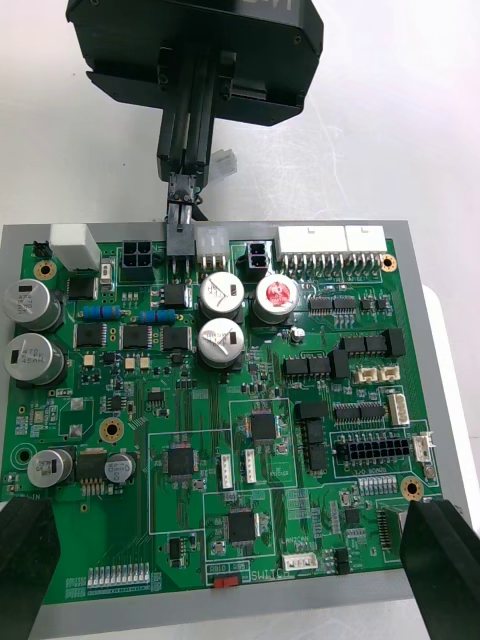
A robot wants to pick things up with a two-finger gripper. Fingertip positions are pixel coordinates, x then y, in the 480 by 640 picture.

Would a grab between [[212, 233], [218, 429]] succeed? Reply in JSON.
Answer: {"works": true}

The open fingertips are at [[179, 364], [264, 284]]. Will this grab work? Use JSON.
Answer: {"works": false, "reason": "blocked"}

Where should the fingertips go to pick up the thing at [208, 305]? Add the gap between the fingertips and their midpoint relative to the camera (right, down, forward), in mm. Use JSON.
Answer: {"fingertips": [[204, 270], [245, 379]], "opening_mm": 50, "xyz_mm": [-4, 1, 164]}

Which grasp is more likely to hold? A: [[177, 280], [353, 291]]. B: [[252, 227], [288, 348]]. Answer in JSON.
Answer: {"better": "B", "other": "blocked"}

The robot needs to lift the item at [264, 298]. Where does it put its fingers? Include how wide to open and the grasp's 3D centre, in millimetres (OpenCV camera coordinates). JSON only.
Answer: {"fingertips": [[245, 209], [292, 371]], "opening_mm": 77, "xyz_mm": [14, -15, 171]}

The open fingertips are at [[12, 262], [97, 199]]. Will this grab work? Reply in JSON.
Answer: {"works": false, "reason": "slips"}

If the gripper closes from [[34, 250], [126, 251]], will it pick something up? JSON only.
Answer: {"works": true}

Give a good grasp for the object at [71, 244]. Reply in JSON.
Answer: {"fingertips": [[36, 288], [121, 223]]}

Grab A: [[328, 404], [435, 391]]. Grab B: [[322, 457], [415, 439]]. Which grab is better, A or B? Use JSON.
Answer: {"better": "B", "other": "misses"}

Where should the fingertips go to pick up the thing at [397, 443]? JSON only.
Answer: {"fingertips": [[320, 461], [417, 436]]}

